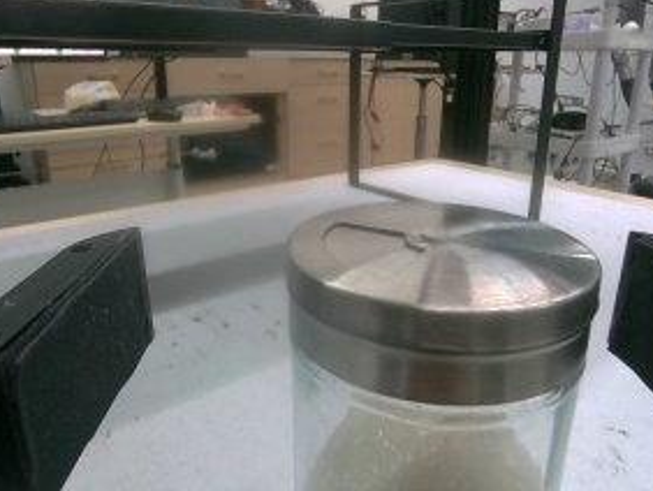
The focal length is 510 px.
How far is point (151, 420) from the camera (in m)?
0.19
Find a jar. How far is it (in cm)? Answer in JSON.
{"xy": [438, 341], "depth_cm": 6.2}
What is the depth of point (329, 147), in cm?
314.4
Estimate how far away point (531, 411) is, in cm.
6.8
